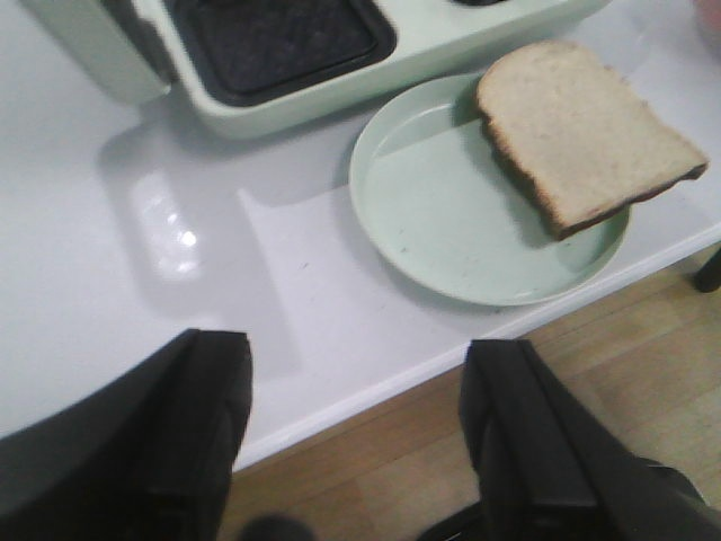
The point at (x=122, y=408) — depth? The point at (x=122, y=408) is at a depth of 8.1 cm.
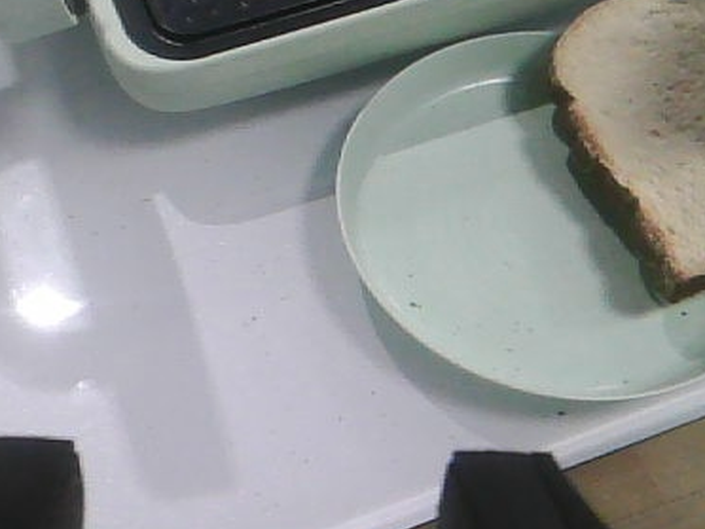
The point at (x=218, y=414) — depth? The point at (x=218, y=414) is at a depth of 36.2 cm.
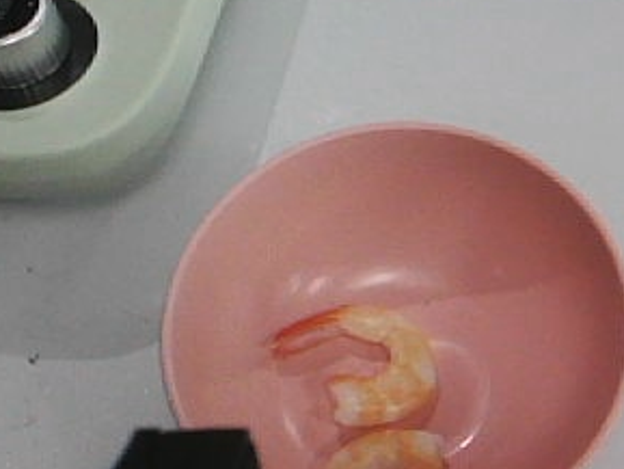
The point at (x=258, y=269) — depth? The point at (x=258, y=269) is at a depth of 34.2 cm.
